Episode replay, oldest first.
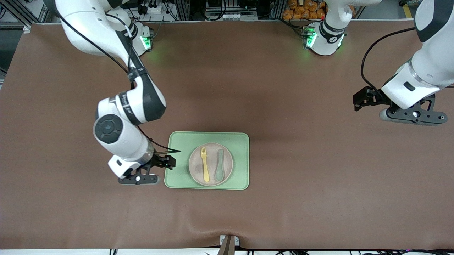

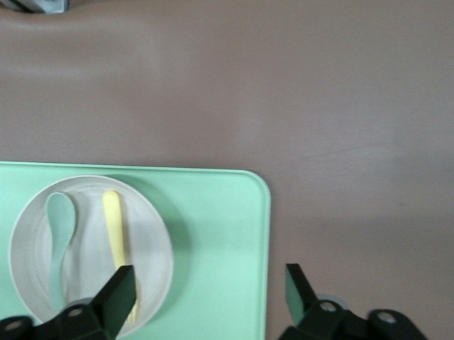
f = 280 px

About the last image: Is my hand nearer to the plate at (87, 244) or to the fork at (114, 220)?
The fork is nearest.
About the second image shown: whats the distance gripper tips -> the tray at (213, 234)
It measures 17.1 cm.
